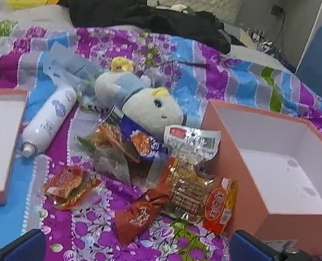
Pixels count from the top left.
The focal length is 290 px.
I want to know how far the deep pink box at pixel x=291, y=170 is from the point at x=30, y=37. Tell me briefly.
It's about 850 millimetres.

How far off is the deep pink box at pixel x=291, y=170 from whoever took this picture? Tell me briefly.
Somewhere near 680 millimetres.

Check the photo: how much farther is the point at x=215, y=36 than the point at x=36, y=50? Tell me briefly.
It's 352 millimetres farther away.

